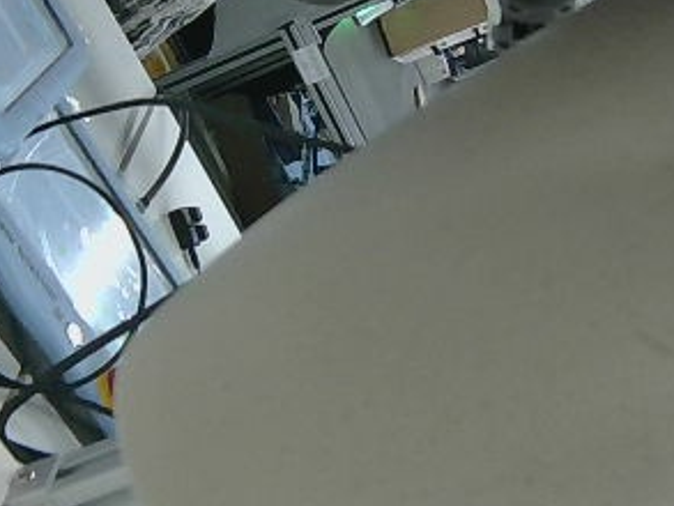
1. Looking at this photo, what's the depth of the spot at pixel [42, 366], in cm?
The camera is 72.7 cm from the spot at pixel [42, 366].
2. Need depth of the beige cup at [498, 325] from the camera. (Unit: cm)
Approximately 10.9 cm.
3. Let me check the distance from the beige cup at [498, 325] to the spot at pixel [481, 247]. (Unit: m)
Estimated: 0.008 m.
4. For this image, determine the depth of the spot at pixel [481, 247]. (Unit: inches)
4.3 in.
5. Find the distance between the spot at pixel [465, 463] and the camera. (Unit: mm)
Roughly 112 mm from the viewpoint.
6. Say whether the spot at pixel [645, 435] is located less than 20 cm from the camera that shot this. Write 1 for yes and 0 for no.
1
